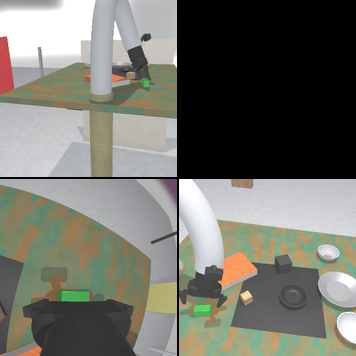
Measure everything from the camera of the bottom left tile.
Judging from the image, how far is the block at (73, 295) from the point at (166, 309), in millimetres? 1327
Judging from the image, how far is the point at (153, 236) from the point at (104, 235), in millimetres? 2590
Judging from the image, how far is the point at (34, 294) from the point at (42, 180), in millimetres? 1699
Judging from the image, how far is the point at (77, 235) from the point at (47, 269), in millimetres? 98
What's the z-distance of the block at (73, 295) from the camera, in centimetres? 16.9
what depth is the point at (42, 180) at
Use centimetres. 108.4
